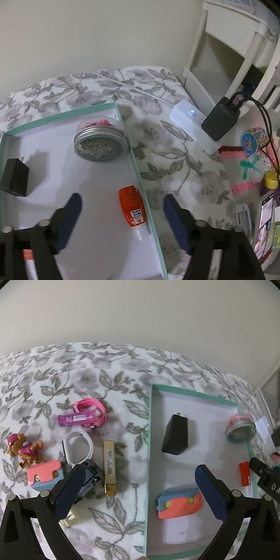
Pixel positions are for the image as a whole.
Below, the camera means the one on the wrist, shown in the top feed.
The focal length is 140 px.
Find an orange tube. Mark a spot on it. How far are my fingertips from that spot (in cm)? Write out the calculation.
Where the fingertips would meet: pixel (122, 196), depth: about 12.9 cm
Orange tube: pixel (132, 208), depth: about 16.4 cm
Ahead = object depth - fingertip depth = 16.4 - 12.9 = 3.5 cm
Right of the fingertips: about 1.3 cm
Down from the fingertips: about 2.5 cm
Total distance = sqrt(ahead^2 + right^2 + down^2) = sqrt(3.5^2 + 1.3^2 + 2.5^2) = 4.5 cm
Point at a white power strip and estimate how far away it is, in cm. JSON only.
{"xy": [193, 125], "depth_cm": 22.1}
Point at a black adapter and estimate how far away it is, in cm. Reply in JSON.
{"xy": [220, 122], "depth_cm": 17.3}
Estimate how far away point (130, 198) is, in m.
0.170
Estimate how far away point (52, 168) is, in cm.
20.2
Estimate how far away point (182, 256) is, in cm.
15.1
